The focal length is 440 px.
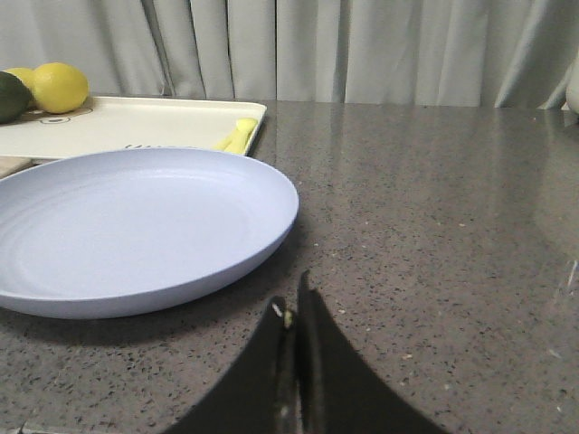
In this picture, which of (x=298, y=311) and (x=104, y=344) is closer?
(x=298, y=311)

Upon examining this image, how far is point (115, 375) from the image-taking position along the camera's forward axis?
20.9cm

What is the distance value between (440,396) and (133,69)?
71.5 centimetres

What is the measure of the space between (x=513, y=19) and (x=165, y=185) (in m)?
0.57

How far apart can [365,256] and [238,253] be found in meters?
0.09

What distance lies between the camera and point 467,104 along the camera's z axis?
2.302 feet

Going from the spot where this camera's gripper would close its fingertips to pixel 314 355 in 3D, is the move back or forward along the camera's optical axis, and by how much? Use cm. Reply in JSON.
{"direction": "back", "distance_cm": 3.3}

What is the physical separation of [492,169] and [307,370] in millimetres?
430

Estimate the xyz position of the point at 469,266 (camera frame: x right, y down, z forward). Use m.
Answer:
(0.120, 0.039, 0.294)

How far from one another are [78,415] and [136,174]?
0.802ft

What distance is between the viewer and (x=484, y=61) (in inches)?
26.70

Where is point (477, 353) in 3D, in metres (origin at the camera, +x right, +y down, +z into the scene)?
(0.095, 0.073, 0.223)

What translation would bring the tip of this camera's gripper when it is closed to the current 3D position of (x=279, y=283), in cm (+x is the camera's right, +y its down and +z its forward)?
(-0.8, 1.5, 15.8)

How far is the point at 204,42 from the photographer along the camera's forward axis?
724 mm

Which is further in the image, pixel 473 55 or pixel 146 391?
pixel 473 55

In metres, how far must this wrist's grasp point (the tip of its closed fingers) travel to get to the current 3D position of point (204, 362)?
0.12

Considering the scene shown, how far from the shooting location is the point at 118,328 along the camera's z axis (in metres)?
0.24

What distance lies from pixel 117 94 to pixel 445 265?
653mm

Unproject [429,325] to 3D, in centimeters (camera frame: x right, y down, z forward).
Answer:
(7.7, 6.4, 24.1)

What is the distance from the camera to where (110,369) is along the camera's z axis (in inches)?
8.35

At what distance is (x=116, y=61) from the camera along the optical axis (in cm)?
75.6

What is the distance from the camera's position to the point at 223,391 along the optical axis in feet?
0.24

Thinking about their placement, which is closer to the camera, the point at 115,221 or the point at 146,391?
the point at 146,391

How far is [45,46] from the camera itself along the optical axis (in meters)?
0.74

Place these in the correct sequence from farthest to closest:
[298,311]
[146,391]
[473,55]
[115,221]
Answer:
[473,55] → [115,221] → [146,391] → [298,311]

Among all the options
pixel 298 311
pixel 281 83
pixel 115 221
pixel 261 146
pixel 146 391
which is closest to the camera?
pixel 298 311

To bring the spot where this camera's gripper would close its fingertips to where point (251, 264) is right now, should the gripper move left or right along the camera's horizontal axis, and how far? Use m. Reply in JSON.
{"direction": "left", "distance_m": 0.023}
